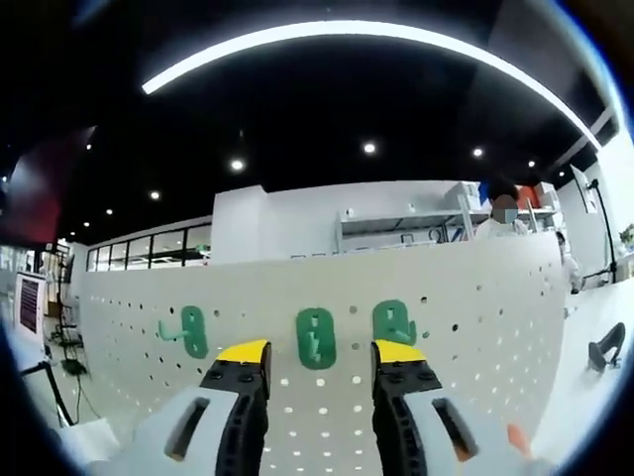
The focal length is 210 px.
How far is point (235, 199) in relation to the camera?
2684 mm

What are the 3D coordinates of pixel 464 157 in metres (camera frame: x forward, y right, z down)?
(2.521, 2.267, -1.395)

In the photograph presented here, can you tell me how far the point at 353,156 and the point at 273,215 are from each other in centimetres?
134.3

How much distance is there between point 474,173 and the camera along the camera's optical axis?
2822 millimetres

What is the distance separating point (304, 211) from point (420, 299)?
2680 mm

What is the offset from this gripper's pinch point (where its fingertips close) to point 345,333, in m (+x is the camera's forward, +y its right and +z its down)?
(0.004, 0.005, 0.004)

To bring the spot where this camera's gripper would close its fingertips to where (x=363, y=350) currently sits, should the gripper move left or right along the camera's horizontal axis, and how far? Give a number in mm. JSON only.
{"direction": "right", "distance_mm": 18}

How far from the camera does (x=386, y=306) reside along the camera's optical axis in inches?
5.25

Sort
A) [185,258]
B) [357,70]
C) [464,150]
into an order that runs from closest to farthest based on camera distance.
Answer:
1. [357,70]
2. [464,150]
3. [185,258]

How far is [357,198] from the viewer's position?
276.9cm

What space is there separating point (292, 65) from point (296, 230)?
1.966m

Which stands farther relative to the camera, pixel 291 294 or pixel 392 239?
pixel 392 239

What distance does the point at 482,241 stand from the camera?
0.137 metres

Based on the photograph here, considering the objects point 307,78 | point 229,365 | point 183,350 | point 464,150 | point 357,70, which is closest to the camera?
point 229,365

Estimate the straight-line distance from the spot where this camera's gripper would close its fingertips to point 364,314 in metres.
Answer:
0.021

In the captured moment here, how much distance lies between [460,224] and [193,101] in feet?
12.105

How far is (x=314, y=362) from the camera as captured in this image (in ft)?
0.422

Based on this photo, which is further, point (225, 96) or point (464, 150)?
point (464, 150)

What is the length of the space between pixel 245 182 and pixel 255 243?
103.6 centimetres

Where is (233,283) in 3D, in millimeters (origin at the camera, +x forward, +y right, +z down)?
(145, -65, 28)

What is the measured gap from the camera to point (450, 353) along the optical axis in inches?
4.74

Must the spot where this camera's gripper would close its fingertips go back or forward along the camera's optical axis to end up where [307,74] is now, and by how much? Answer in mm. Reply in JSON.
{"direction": "forward", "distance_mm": 1415}

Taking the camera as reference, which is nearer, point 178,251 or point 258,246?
point 258,246

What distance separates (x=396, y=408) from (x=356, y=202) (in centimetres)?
280.9

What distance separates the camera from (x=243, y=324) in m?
0.138

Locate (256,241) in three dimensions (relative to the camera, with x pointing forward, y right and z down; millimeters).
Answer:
(2519, -800, -50)

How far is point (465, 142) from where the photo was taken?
2.246 meters
